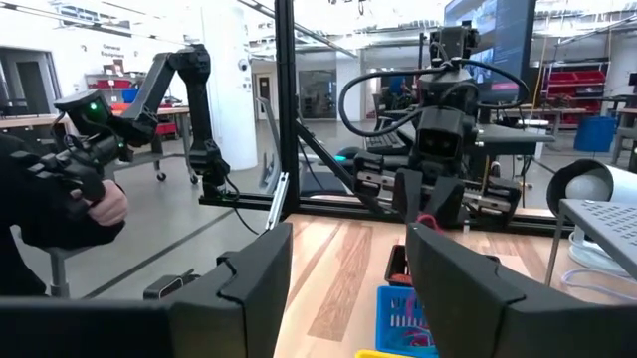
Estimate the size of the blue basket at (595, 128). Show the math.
Physical span ≈ 52.8 cm
Edges: (592, 151), (596, 116)
Span in the image = √((596 - 592)² + (151 - 116)²) = 35 px
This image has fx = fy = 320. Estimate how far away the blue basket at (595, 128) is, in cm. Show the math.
Distance = focal length × physical span / span in the image = 320 × 52.8 / 35 = 482.7 cm
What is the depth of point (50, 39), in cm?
449.5
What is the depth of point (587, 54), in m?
4.708
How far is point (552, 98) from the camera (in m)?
4.927
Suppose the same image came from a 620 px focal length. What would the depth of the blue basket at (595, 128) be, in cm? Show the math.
Distance = focal length × physical span / span in the image = 620 × 52.8 / 35 = 935.3 cm
